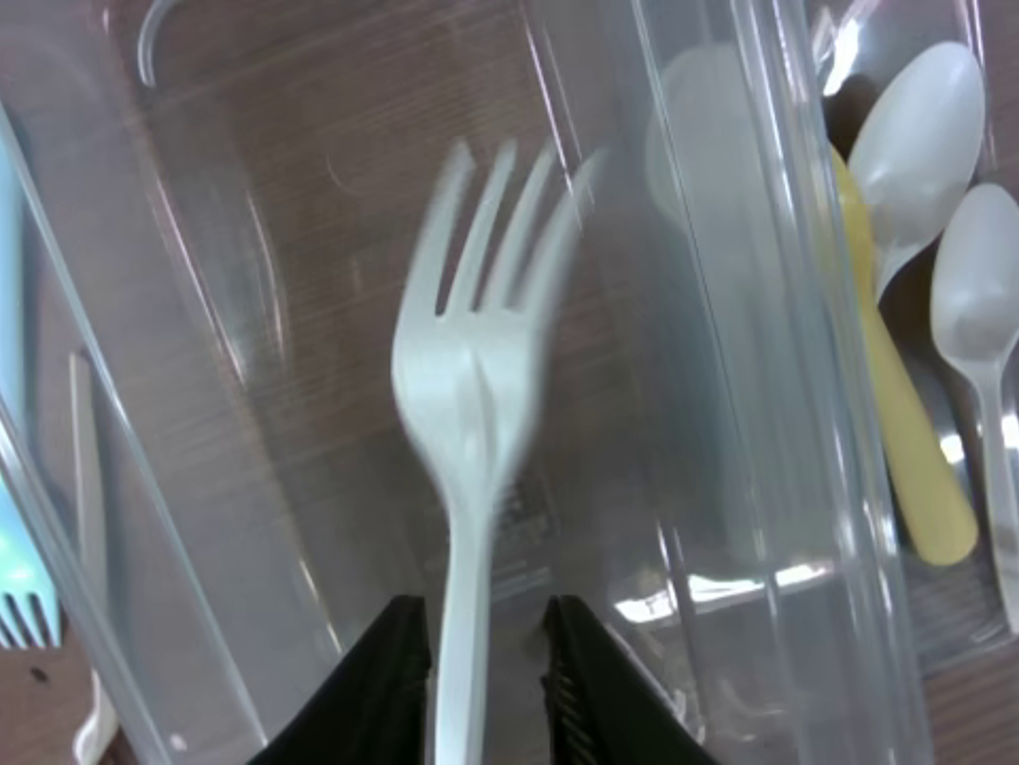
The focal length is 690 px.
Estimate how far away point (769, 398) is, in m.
0.223
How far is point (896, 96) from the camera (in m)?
0.203
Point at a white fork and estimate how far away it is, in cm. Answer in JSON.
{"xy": [472, 349], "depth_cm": 20.5}
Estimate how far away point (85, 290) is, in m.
0.195
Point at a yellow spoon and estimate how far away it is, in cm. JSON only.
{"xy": [933, 506], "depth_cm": 23.0}
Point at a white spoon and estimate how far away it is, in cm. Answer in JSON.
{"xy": [920, 145], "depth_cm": 20.3}
